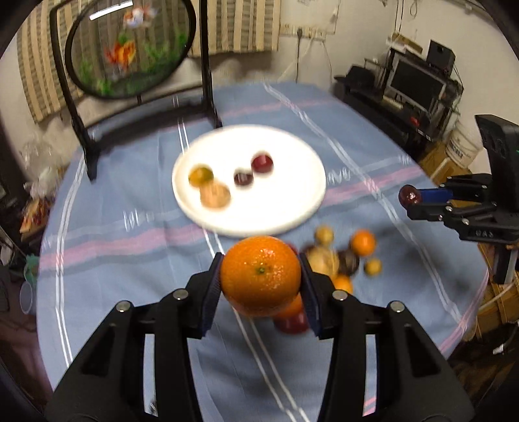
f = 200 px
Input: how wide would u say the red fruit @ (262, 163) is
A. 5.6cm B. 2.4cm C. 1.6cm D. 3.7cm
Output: D
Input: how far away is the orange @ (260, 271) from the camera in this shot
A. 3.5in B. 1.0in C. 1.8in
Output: A
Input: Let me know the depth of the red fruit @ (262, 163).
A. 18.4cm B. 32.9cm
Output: B
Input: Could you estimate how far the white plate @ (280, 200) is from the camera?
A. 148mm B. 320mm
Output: B
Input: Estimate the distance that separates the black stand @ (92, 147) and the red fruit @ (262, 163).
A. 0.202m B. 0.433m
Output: B
